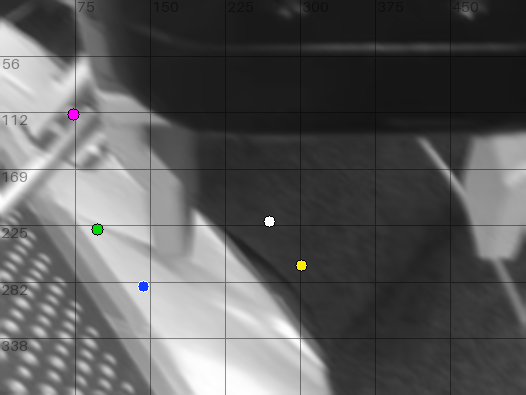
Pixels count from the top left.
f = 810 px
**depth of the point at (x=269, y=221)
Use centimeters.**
99.8 centimeters

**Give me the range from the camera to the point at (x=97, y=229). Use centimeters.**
60.5 centimeters

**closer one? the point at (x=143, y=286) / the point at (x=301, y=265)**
the point at (x=143, y=286)

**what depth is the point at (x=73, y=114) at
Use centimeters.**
25.6 centimeters

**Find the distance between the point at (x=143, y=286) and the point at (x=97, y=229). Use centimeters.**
6.0 centimeters

